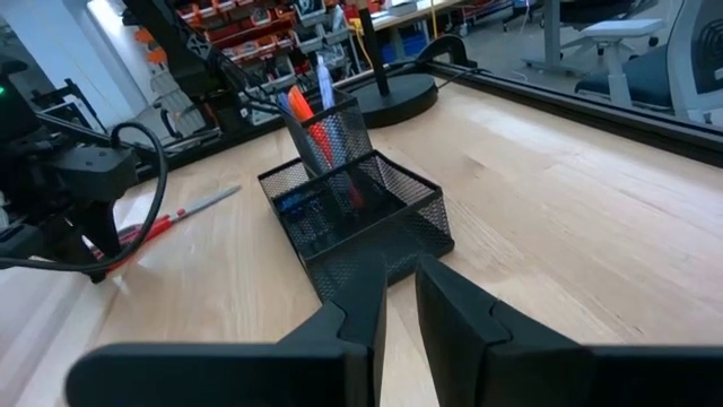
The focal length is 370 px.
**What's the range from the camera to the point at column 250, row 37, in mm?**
2028 mm

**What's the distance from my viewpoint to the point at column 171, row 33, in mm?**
527 mm

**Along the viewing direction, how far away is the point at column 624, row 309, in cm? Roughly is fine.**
20 cm

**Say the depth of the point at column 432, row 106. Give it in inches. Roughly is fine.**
21 in

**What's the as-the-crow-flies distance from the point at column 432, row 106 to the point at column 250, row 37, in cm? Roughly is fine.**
184 cm

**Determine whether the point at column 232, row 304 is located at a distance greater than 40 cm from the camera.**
no

